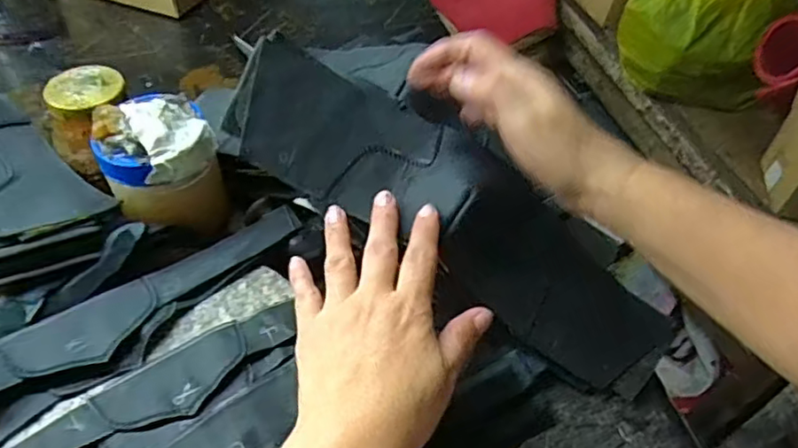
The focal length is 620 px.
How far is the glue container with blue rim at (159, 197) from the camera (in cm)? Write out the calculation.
Edges: (189, 103), (229, 214)
Actual size: about 8.3 cm
Size in pixels = sqrt((229 - 189)^2 + (214 - 103)^2) = 118 px
Depth = focal length * actual size / size in pixels = 620 * 8.3 / 118 = 43.6 cm
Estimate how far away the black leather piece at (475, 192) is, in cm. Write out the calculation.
Edges: (247, 66), (668, 345)
Actual size: about 33.2 cm
Size in pixels = sqrt((668 - 247)^2 + (345 - 66)^2) = 505 px
Depth = focal length * actual size / size in pixels = 620 * 33.2 / 505 = 40.8 cm
